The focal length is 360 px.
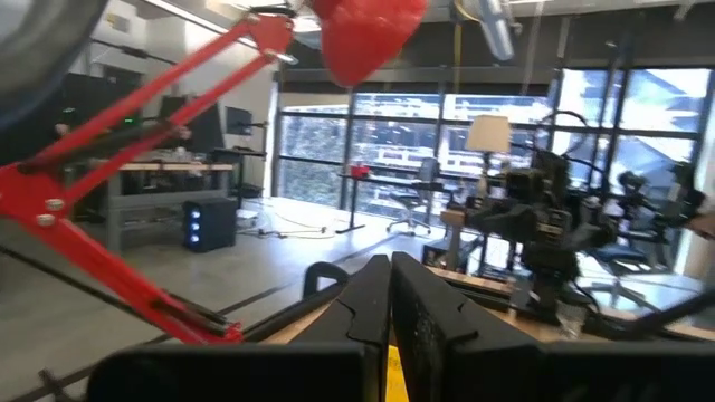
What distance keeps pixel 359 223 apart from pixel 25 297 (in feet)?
11.959

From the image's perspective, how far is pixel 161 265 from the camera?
3.128 metres

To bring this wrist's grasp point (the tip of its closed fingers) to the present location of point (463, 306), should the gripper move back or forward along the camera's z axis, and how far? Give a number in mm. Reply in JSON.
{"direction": "back", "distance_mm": 39}

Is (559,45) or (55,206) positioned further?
(559,45)

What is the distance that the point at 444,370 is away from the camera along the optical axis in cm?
6.1

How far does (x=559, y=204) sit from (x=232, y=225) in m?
3.700

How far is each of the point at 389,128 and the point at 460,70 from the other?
1126 mm

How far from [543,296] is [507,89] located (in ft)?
12.930

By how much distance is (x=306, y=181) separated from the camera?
5370 mm

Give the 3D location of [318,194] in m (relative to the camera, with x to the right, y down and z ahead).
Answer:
(-0.603, -0.141, 5.330)

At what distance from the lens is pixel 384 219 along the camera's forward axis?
511.3 cm

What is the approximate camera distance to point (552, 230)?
536 millimetres

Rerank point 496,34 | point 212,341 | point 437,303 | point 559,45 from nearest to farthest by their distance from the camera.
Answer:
point 437,303
point 212,341
point 496,34
point 559,45

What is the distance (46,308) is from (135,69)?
2.979 m

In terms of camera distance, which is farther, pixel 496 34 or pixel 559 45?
pixel 559 45

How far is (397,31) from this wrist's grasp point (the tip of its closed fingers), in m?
0.293

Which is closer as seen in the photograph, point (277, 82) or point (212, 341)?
point (212, 341)

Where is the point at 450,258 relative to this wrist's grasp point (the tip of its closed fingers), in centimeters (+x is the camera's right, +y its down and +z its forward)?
(50.1, 28.5, 192.9)

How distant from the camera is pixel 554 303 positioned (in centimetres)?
66.4

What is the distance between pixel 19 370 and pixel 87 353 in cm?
24.7

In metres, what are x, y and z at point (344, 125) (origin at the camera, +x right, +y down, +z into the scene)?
(-0.214, -1.098, 5.045)

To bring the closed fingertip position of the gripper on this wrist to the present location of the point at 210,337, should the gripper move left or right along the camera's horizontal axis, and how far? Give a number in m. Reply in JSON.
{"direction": "left", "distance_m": 0.150}

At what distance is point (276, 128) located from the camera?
17.830 ft

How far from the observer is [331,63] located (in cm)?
36.5

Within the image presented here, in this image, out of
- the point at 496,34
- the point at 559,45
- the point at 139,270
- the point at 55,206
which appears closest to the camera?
the point at 55,206

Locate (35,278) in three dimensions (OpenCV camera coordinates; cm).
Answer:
(-238.4, 54.4, 262.7)

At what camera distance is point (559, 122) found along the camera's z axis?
3.776 m
